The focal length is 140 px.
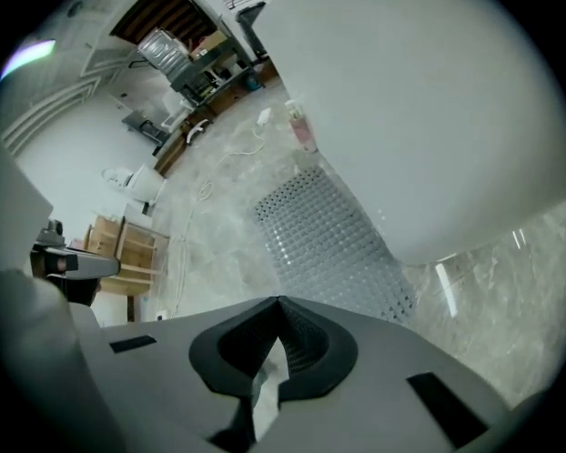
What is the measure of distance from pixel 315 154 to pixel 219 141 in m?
1.151

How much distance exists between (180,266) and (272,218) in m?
0.763

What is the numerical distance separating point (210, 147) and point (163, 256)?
1200 millimetres

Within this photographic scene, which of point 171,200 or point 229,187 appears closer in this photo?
point 229,187

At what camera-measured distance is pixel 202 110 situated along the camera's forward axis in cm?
164.9

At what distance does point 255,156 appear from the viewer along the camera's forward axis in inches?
32.68

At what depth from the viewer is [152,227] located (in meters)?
1.390

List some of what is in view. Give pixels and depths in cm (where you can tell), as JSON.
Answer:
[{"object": "tub", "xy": [430, 114]}, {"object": "mat", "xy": [329, 239], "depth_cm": 46.7}, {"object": "wooden rack", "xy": [134, 266]}]

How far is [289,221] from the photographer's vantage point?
55.7 centimetres

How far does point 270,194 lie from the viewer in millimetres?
652

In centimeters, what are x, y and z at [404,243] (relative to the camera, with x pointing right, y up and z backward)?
(29.7, -4.1, -27.3)

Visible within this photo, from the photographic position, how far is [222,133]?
1311 millimetres

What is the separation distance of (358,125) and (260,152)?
2.370ft

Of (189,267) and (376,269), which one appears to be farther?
(189,267)

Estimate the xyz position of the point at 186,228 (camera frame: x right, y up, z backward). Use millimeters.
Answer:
(-737, -17, -922)

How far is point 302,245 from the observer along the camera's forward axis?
501 millimetres

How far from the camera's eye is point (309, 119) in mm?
465

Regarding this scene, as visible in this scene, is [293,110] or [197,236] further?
[197,236]
